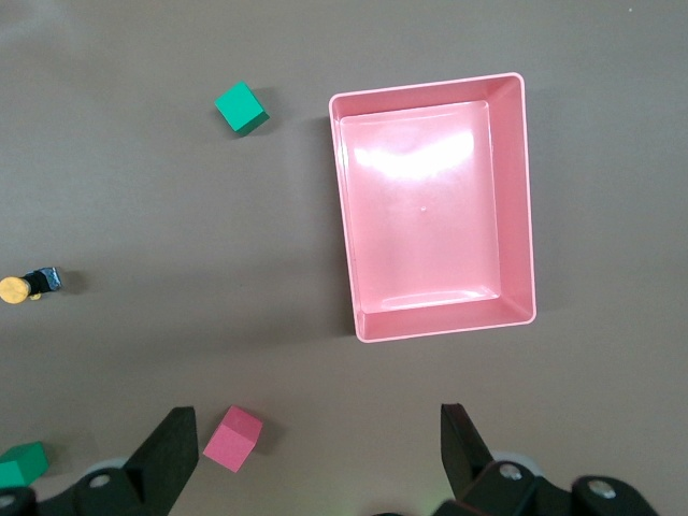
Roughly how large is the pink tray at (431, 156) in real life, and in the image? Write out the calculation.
Real span ~ 32.8 cm
Opposite edges: (425, 84), (454, 330)
Span in the image = sqrt((454 - 425)**2 + (330 - 84)**2) = 248 px
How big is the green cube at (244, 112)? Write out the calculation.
Real span ~ 6.0 cm
Opposite edges: (227, 90), (255, 127)
Span in the image = sqrt((255 - 227)**2 + (127 - 90)**2) = 46 px
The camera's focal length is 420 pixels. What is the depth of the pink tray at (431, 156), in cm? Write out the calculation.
Distance from the camera = focal length * real span / span in the image = 420 * 32.8 / 248 = 55.5 cm
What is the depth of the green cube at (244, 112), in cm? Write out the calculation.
Distance from the camera = focal length * real span / span in the image = 420 * 6.0 / 46 = 54.8 cm
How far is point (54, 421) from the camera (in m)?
0.69
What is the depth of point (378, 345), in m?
0.67
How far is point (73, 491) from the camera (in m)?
0.10
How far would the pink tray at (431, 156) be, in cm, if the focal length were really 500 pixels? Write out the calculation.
Distance from the camera = focal length * real span / span in the image = 500 * 32.8 / 248 = 66.1 cm
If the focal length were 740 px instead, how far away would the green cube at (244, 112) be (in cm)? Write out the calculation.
Distance from the camera = focal length * real span / span in the image = 740 * 6.0 / 46 = 96.5 cm
